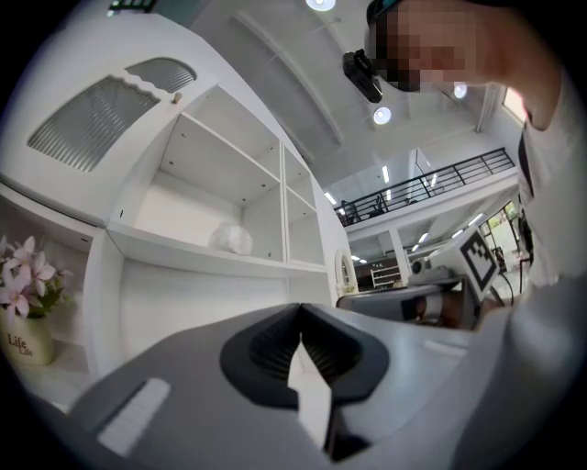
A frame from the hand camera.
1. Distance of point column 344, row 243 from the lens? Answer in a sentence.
The estimated depth of point column 344, row 243 from the camera is 2.07 m.
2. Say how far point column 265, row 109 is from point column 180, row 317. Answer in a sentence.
The distance separating point column 265, row 109 and point column 180, row 317 is roughly 1.88 m.
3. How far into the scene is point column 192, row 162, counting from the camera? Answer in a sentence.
From where the picture was taken, point column 192, row 162 is about 0.36 m away.
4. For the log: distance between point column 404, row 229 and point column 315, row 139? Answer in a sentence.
The straight-line distance between point column 404, row 229 and point column 315, row 139 is 4.25 m.
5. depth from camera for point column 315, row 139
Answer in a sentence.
From where the picture was taken, point column 315, row 139 is about 4.37 m away.
